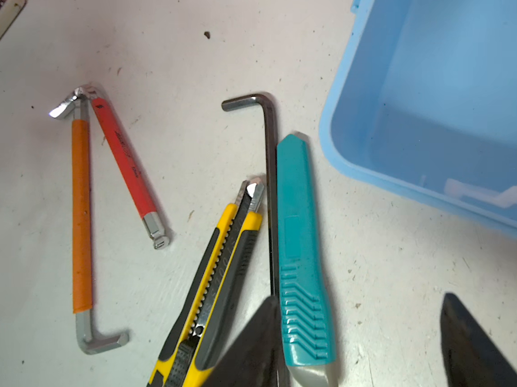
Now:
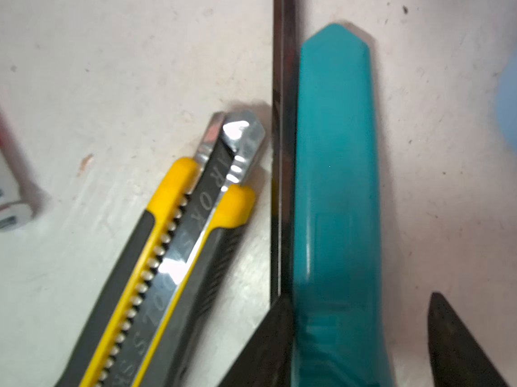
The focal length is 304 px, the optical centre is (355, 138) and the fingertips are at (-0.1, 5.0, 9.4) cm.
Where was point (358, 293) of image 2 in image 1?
[306, 252]
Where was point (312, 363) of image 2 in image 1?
[286, 290]
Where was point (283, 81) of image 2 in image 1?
[270, 162]
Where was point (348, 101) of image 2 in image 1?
[296, 166]
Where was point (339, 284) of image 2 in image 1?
[296, 249]
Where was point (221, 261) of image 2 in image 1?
[248, 247]
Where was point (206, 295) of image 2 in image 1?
[242, 265]
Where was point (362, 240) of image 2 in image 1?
[305, 227]
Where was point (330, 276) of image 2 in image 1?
[292, 246]
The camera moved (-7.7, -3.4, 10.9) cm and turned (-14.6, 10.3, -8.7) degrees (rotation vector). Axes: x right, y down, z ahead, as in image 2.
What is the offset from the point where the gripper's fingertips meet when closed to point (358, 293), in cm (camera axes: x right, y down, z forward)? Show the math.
Same point in image 1: (306, 252)
Lens distortion: small
Without the rotation = (306, 252) rotated by (14.6, -10.3, 8.7) degrees = (241, 161)
Shift in y = 161 − 293 = -132 px
Pixels from centre = 161 − 138 = 23 px
Depth = (focal length × move down − pixels from centre × move ahead) ÷ shift = (304 × (-3.4) − 23 × 10.9) ÷ (-132) = (-1033.6 − 250.7) ÷ (-132) = -1284.3 ÷ (-132) = 9.7 cm
Right of the camera ≈ 0.1 cm
Down from the camera ≈ 4.6 cm
From the fingertips = (right, down, depth) − fingertips = (0.1, 4.6, 9.7) − (-0.1, 5.0, 9.4) = (0.2, -0.4, 0.3) cm
If I closed now, would that point be between the fingertips? yes
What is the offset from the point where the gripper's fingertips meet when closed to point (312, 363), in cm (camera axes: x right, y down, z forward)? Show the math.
Same point in image 1: (286, 290)
Lens distortion: small
Without the rotation = (286, 290) rotated by (14.6, -10.3, 8.7) degrees = (218, 193)
Shift in y = 193 − 363 = -170 px
Pixels from centre = 193 − 138 = 55 px
Depth = (focal length × move down − pixels from centre × move ahead) ÷ shift = (304 × (-3.4) − 55 × 10.9) ÷ (-170) = (-1033.6 − 599.5) ÷ (-170) = -1633.1 ÷ (-170) = 9.6 cm
Right of the camera ≈ -1.3 cm
Down from the camera ≈ 6.7 cm
From the fingertips = (right, down, depth) − fingertips = (-1.3, 6.7, 9.6) − (-0.1, 5.0, 9.4) = (-1.2, 1.7, 0.2) cm
If I closed now, would that point be between the fingertips? maybe
